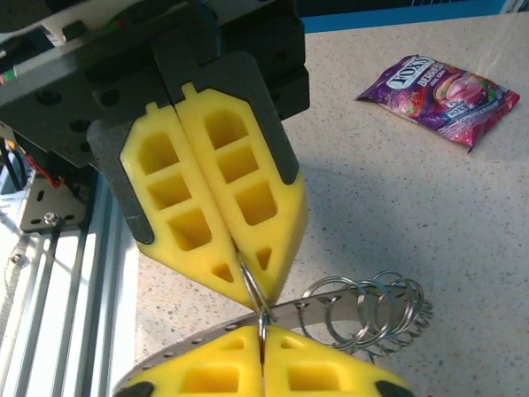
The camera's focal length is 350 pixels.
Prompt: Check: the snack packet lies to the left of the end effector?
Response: nope

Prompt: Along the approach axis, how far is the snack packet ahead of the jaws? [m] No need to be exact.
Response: Looks like 0.38 m.

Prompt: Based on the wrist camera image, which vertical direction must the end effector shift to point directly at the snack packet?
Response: In the picture, up.

